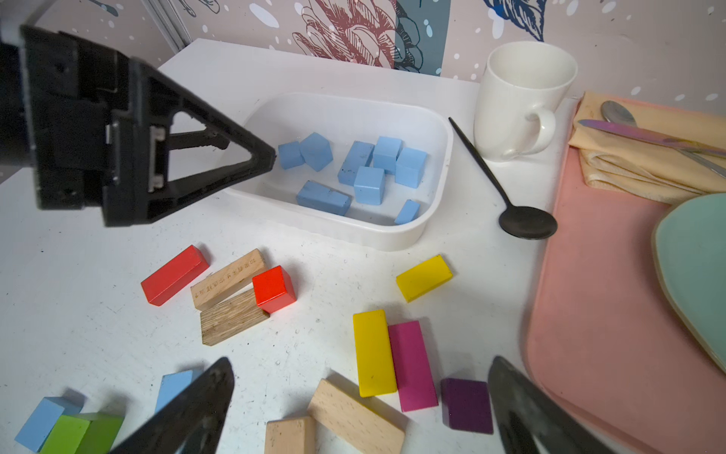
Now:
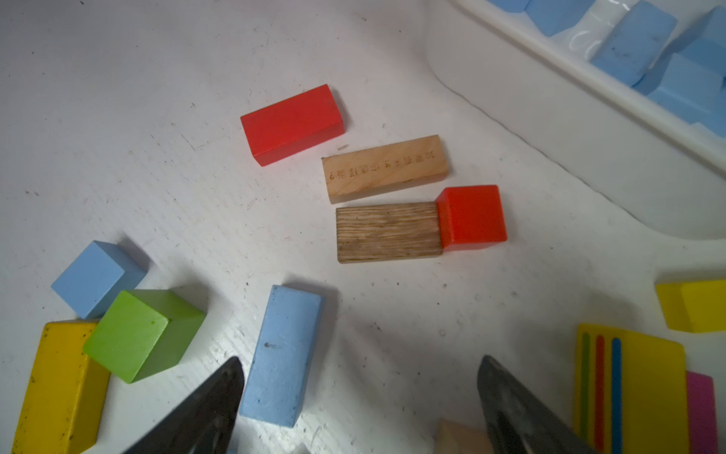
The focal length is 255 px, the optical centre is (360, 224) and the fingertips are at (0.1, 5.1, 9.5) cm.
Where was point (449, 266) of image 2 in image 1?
[278, 320]
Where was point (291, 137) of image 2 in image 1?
[172, 282]
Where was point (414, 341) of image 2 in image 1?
[261, 376]
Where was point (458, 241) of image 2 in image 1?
[260, 303]
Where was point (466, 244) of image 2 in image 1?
[270, 303]
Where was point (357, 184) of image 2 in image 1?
[212, 294]
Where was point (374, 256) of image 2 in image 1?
[224, 331]
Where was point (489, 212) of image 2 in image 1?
[276, 281]
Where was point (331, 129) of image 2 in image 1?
[198, 267]
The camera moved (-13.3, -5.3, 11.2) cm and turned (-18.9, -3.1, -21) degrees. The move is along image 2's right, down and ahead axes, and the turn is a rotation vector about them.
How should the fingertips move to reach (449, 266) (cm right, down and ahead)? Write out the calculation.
Match in image 1: (278, 320)
Lens distortion: small
With the camera's turn undone = (278, 320) rotated by (18.9, 3.1, 21) degrees = (284, 202)
Shift in x = 284 - 449 = -165 px
Pixels from centre = 284 - 360 = -76 px
Depth = (focal length · move right - pixels from centre · move ahead) / shift = (255 · (-13.3) - (-76) · 11.2) / (-165) = (-3391.5 - (-851.2)) / (-165) = -2540.3 / (-165) = 15.4 cm
Right of the camera = (x - centre x) · depth / focal length = (449 - 360) · 15.4 / 255 = 5.4 cm
Down from the camera = (y - centre y) · depth / focal length = (266 - 224) · 15.4 / 255 = 2.5 cm
From the fingertips = (right, down, depth) - fingertips = (5.4, 2.5, 15.4) - (0.1, 5.1, 9.5) = (5.3, -2.6, 5.9) cm
If I closed now, would that point be between the fingertips? no
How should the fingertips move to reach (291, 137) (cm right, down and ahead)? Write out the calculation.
Match in image 1: (172, 282)
Lens distortion: small
With the camera's turn undone = (172, 282) rotated by (18.9, 3.1, 21) degrees = (195, 130)
Shift in x = 195 - 291 = -96 px
Pixels from centre = 195 - 360 = -165 px
Depth = (focal length · move right - pixels from centre · move ahead) / shift = (255 · (-13.3) - (-165) · 11.2) / (-96) = (-3391.5 - (-1848)) / (-96) = -1543.5 / (-96) = 16.1 cm
Right of the camera ≈ -4.3 cm
Down from the camera ≈ -5.0 cm
From the fingertips = (right, down, depth) - fingertips = (-4.3, -5.0, 16.1) - (0.1, 5.1, 9.5) = (-4.4, -10.1, 6.6) cm
If I closed now, would that point be between the fingertips? no
